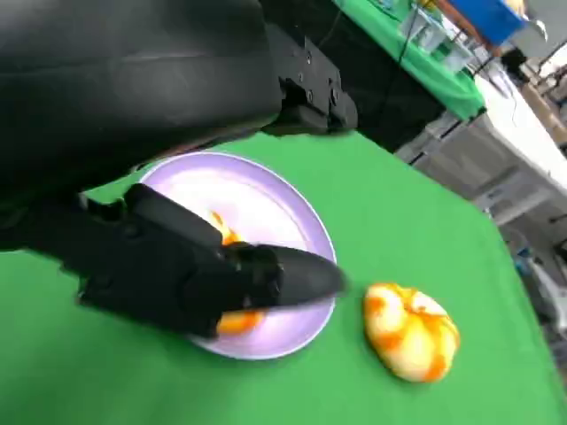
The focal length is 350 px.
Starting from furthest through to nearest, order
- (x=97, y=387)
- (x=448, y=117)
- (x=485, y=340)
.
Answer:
1. (x=448, y=117)
2. (x=485, y=340)
3. (x=97, y=387)

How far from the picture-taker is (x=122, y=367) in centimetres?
21.7

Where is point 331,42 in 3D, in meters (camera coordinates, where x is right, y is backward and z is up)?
(0.103, -0.825, 0.410)

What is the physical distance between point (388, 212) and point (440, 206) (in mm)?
149

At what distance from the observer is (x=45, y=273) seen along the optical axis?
229mm

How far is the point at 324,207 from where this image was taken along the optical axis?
425 millimetres

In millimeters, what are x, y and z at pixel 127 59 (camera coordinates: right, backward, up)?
(-28, -60, 27)

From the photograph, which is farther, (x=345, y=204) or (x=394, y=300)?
(x=345, y=204)

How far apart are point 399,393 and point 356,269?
0.127 metres

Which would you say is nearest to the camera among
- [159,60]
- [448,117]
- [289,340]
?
[159,60]

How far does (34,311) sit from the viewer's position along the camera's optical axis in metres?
0.212

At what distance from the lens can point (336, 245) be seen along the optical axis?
39.1 cm

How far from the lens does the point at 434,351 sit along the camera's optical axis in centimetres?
30.5

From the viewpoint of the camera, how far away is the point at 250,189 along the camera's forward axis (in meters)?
0.361

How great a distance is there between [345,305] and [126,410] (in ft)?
0.686

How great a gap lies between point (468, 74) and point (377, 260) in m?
0.853

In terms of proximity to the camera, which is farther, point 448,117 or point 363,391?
point 448,117

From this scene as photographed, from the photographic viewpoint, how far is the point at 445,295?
0.437 meters

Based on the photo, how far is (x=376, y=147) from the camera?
0.606 m

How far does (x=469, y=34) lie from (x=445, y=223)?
61.1 cm

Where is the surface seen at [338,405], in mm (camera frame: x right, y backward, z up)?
(40, -273, -152)

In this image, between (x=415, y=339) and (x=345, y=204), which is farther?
(x=345, y=204)

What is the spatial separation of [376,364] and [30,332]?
0.268m
